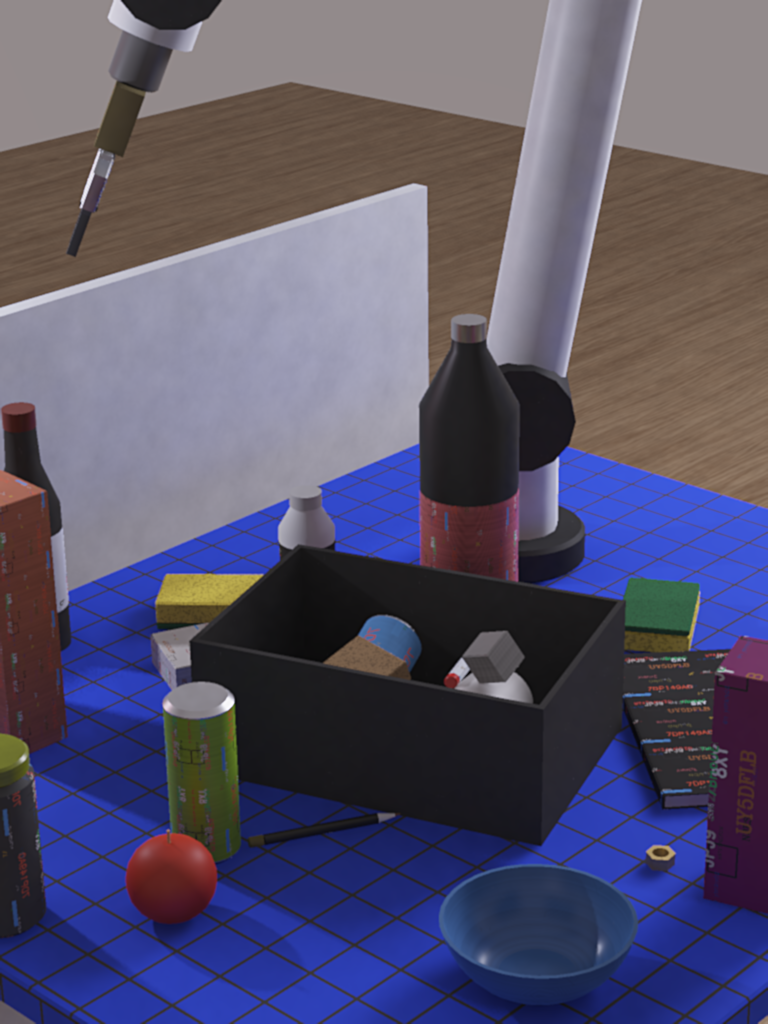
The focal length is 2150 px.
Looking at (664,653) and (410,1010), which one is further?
(664,653)

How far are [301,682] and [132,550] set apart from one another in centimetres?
60.5

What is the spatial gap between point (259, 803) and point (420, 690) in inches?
6.92

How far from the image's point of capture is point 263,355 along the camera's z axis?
231.9 centimetres

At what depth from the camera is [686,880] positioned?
1.607 m

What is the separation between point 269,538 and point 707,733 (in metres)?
0.580

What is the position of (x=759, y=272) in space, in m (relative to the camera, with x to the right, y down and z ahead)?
(0.987, -0.629, 5.650)

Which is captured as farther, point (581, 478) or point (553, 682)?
point (581, 478)

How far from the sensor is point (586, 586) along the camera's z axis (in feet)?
6.801

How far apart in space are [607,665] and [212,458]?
0.688 metres

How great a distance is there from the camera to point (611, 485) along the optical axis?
2.299m

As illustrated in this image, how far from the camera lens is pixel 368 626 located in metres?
1.811

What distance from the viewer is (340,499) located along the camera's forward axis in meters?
2.276

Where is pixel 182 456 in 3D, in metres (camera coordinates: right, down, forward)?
(-0.213, -0.059, 2.269)

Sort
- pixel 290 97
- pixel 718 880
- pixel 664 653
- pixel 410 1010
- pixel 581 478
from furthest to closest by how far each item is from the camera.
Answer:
pixel 290 97
pixel 581 478
pixel 664 653
pixel 718 880
pixel 410 1010

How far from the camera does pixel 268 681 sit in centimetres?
170.0

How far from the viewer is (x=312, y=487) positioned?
2.003 metres
